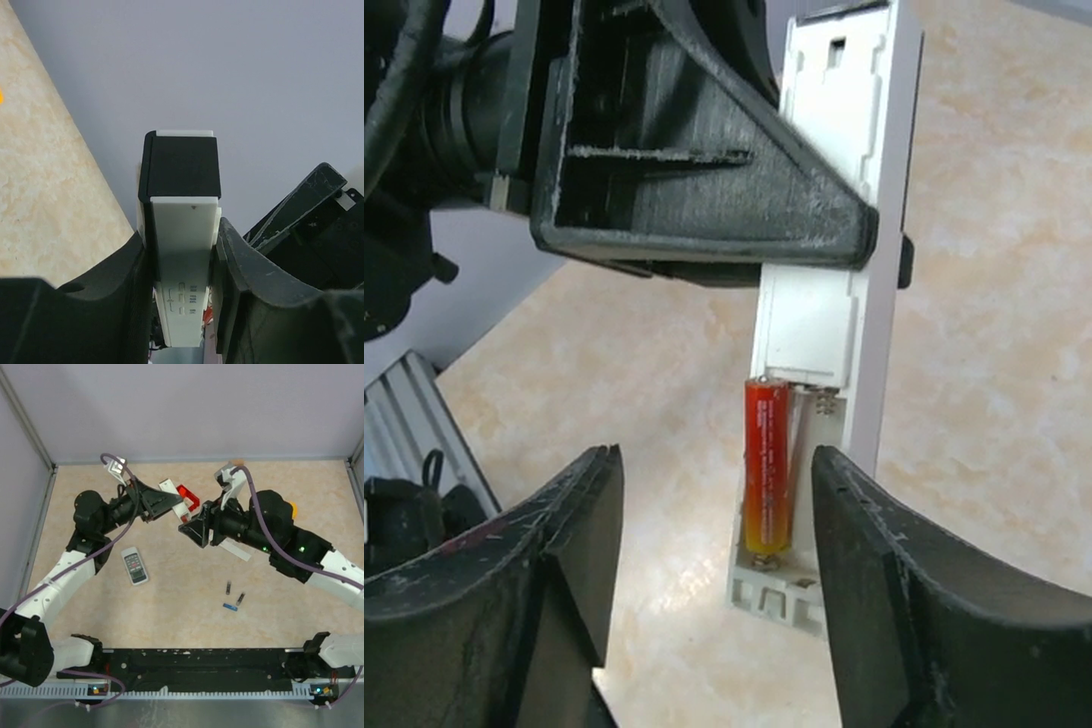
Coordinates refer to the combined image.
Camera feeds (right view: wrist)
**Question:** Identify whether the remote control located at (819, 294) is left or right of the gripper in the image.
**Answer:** Right.

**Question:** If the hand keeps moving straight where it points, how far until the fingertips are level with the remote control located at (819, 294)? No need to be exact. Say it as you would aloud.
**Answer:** Three centimetres.

